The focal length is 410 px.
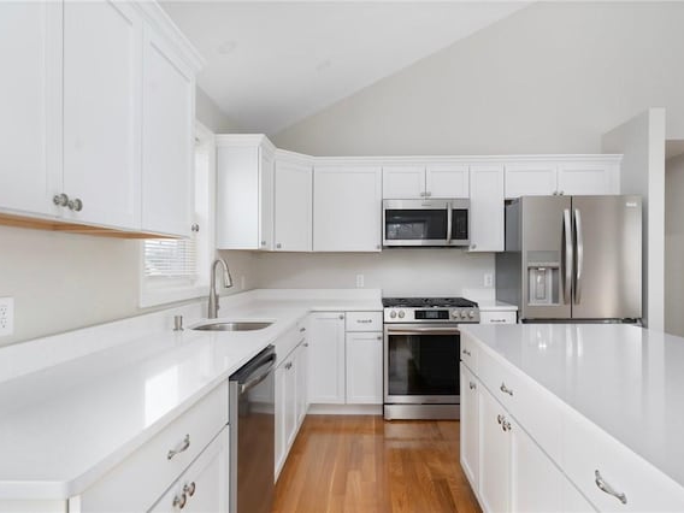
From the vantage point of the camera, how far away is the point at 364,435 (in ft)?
10.2

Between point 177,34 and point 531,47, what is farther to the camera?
point 531,47

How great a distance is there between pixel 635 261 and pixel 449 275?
1.53 meters

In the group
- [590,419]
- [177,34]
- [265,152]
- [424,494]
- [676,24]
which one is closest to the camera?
[590,419]

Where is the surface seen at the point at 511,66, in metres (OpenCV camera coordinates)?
(1.70, -1.90, 4.07)

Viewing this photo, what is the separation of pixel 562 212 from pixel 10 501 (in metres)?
3.55

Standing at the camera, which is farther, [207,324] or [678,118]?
[678,118]

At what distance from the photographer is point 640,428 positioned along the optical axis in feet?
2.90

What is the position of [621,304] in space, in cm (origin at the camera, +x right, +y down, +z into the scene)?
(226, 38, 325)

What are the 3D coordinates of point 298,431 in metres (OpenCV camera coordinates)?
(-0.32, 1.29, 3.04)

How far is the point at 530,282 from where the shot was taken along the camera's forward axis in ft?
11.0

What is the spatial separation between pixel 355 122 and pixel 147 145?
2.86 m

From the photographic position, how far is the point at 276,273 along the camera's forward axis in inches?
163

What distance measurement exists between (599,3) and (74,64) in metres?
4.71

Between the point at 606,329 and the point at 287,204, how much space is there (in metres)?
2.52

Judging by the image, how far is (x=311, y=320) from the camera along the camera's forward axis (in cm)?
347

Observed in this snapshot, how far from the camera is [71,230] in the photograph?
1.51m

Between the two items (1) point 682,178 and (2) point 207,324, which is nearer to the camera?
(2) point 207,324

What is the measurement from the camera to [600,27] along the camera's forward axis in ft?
13.1

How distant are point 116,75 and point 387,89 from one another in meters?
3.19

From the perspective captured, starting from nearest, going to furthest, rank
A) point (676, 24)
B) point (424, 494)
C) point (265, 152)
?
point (424, 494), point (265, 152), point (676, 24)

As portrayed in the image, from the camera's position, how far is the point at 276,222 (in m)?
3.51

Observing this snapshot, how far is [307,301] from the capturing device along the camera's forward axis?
13.0ft
